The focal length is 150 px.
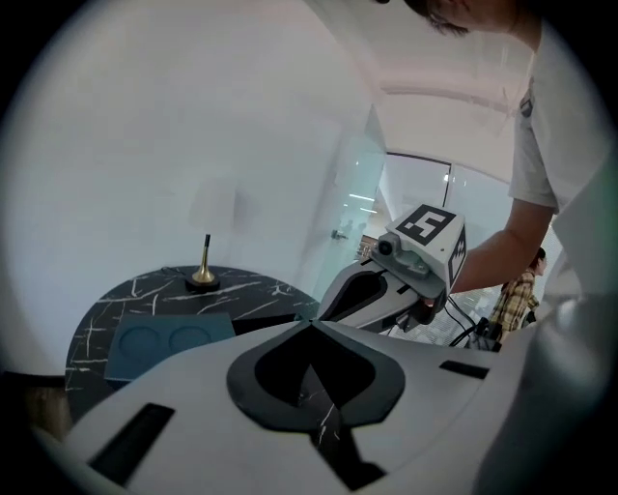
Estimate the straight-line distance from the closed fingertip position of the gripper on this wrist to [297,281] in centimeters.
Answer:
110.5

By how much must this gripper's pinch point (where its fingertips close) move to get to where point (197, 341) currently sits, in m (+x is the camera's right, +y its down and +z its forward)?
(-0.217, 0.123, 0.094)

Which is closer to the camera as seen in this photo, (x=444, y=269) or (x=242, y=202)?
(x=444, y=269)

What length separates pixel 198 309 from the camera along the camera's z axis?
34.7 cm

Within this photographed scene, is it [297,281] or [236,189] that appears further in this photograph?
[297,281]

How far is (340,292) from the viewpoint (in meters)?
0.16

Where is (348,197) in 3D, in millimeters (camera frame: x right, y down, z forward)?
(369, -476, 1317)

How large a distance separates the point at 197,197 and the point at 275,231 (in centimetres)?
51.3

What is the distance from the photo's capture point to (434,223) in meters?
0.12

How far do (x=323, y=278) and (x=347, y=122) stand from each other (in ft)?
4.60

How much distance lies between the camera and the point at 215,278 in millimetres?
496

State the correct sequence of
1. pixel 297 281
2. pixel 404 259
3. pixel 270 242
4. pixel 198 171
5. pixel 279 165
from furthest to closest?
pixel 297 281 → pixel 270 242 → pixel 279 165 → pixel 198 171 → pixel 404 259

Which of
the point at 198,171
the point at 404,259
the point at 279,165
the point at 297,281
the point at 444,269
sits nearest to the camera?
the point at 444,269

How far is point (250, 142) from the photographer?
0.55 m

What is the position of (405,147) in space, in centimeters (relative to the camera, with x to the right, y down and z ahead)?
(127.5, -133.8, 150.3)

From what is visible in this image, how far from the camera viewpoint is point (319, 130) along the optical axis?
0.79 m

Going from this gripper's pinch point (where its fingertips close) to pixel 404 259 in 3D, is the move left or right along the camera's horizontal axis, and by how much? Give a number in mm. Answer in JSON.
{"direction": "right", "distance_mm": 91}

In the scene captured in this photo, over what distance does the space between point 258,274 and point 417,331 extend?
7.022 feet

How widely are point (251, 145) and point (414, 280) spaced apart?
764 millimetres

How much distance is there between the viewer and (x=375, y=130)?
122.4cm

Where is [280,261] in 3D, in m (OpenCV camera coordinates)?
(-0.194, 0.093, 0.964)

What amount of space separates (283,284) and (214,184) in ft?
1.70

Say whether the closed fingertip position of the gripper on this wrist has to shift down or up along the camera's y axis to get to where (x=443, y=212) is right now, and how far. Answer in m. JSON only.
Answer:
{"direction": "up", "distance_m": 0.091}

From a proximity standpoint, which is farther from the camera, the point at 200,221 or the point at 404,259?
the point at 200,221

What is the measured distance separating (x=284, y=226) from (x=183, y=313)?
69.4cm

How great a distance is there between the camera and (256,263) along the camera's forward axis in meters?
0.82

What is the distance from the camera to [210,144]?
0.44 m
